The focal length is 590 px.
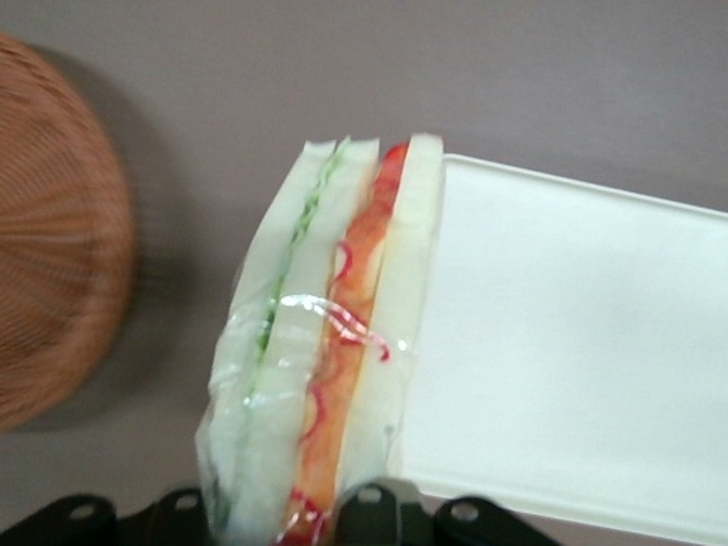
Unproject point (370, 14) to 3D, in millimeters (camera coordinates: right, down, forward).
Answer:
(5, -188, 418)

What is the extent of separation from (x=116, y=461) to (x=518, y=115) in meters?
0.417

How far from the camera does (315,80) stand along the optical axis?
1.399ft

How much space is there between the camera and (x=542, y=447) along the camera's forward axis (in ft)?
1.539

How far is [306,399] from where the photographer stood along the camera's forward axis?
0.382 ft

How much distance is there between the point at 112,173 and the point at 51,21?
135 mm

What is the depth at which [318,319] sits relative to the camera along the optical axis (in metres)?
0.123

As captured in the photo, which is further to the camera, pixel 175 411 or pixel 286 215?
pixel 175 411

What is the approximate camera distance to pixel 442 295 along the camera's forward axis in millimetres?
449

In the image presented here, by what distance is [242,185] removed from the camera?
1.442 ft

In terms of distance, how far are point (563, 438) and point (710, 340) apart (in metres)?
0.139

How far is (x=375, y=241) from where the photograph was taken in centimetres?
13.3

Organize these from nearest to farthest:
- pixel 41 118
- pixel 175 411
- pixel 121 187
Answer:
pixel 121 187
pixel 41 118
pixel 175 411

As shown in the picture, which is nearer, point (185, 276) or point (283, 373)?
point (283, 373)

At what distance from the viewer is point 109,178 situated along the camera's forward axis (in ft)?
1.268

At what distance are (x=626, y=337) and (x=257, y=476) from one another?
1.345 ft

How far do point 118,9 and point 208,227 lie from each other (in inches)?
6.66

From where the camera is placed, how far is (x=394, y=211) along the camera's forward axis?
139mm

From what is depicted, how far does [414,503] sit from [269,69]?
375 mm

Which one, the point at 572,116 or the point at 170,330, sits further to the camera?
the point at 170,330

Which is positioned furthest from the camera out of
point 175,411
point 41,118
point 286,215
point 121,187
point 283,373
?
point 175,411

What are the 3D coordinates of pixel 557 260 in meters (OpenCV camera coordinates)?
(0.148, -0.009, 0.444)

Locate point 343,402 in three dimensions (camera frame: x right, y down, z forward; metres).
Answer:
(-0.004, 0.026, 0.118)
